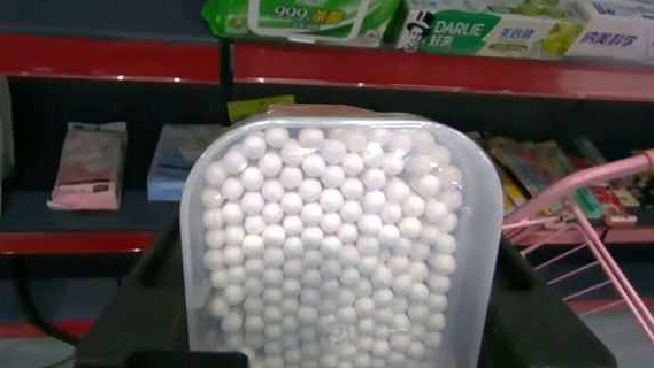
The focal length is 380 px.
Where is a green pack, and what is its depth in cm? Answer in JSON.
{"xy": [300, 12], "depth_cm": 37.4}
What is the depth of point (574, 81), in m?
0.488
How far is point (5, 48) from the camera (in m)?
0.393
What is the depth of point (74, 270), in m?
1.070
